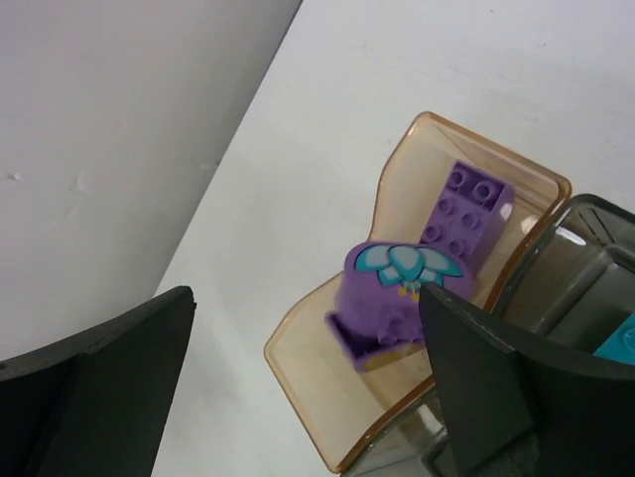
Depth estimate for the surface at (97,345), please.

About 0.089 m.

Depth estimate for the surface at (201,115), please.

About 0.498 m.

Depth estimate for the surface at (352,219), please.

About 0.289 m.

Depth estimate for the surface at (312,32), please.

About 0.372 m.

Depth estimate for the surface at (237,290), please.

About 0.369 m.

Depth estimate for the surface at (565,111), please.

About 0.202 m.

